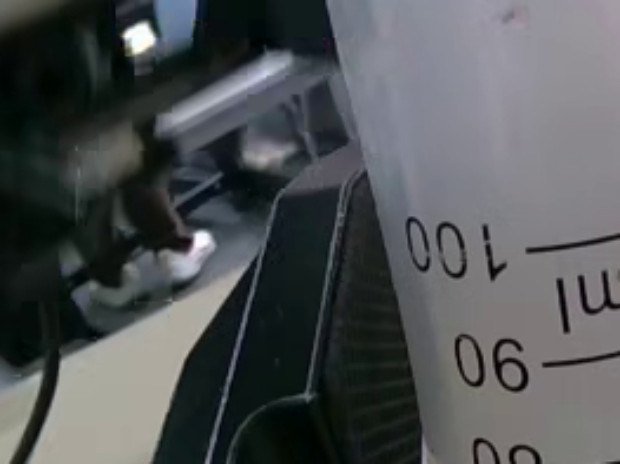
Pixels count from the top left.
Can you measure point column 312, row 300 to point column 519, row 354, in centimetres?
Just about 1.9 cm.
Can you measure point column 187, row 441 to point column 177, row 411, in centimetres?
Just about 0.3 cm.
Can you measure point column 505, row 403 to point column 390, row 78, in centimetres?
Just about 3.0 cm.
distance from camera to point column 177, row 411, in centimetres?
The depth is 6.9 cm.
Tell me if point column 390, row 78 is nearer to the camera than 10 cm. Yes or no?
Yes
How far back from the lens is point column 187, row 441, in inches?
Approximately 2.6 in.
